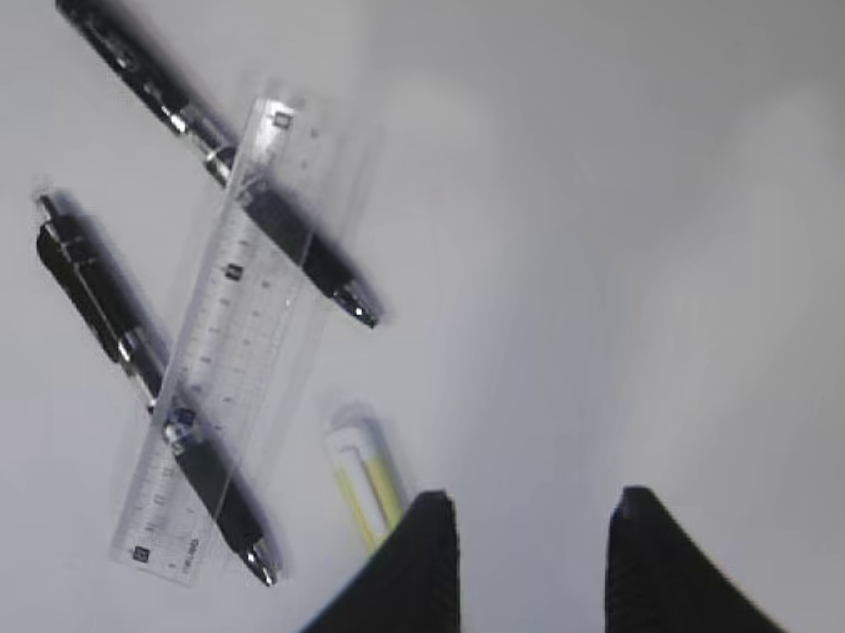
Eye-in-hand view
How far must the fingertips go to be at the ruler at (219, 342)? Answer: 18.0 centimetres
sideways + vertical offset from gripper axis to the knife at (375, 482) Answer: 4.8 centimetres to the left / 7.9 centimetres down
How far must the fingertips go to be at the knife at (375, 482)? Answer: 15.6 centimetres
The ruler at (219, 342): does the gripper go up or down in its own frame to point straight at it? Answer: down
